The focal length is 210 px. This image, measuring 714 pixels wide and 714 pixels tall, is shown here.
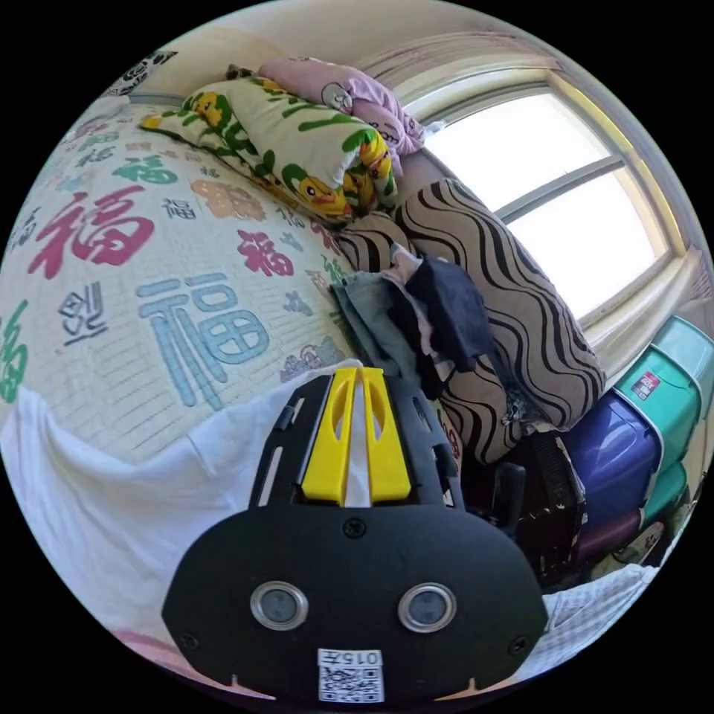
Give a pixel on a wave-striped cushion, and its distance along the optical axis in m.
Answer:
[514,312], 0.646 m

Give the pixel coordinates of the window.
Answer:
[550,193]

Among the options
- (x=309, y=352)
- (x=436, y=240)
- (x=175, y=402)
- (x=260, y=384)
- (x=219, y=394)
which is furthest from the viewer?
(x=436, y=240)

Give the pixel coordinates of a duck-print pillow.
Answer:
(297, 149)

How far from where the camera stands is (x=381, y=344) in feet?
1.601

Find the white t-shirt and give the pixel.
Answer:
[111,491]

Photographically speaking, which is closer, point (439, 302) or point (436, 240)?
point (439, 302)

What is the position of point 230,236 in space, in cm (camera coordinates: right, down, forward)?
(-26.9, -26.5, 33.3)

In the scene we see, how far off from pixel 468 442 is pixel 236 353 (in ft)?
2.961

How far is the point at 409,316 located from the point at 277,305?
0.304 m

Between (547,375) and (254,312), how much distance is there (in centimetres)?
98.0

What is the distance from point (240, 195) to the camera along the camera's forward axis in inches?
16.37

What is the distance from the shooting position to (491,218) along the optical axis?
625mm

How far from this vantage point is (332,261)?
2.138 feet

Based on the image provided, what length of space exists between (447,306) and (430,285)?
0.056 m

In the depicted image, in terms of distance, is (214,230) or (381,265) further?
(381,265)

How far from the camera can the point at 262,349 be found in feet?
0.968

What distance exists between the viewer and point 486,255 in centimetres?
63.9

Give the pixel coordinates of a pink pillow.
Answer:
(349, 89)

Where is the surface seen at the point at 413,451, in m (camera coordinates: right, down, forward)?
(0.020, 0.032, 0.073)

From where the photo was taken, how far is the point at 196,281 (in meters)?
0.242

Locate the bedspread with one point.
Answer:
(149,297)

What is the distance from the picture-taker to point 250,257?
35.6cm
